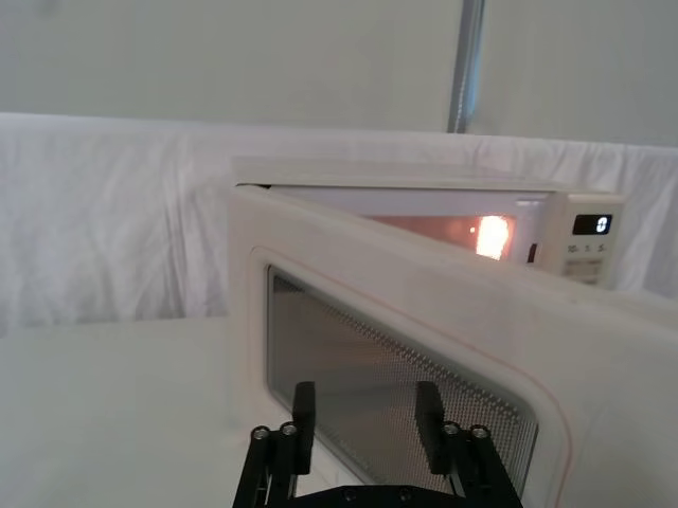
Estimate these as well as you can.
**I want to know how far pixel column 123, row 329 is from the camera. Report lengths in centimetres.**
Pixel column 123, row 329 has a depth from the camera of 62.9 cm.

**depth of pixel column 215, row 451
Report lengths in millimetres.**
From the lens, pixel column 215, row 451 is about 412 mm away.

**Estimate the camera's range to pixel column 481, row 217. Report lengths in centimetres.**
Measured from the camera, pixel column 481, row 217 is 44.3 cm away.

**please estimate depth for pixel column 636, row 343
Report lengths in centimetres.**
Pixel column 636, row 343 is at a depth of 14.5 cm.

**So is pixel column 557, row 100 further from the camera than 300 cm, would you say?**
no

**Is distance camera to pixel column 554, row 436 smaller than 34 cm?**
yes

